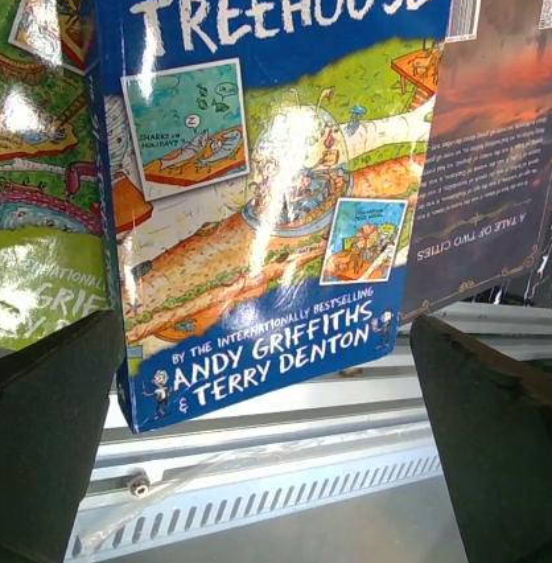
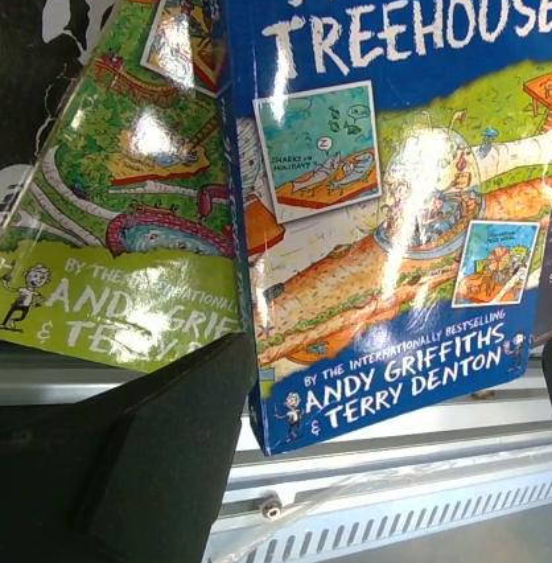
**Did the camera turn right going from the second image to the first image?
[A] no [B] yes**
B

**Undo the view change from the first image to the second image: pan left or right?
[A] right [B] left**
A

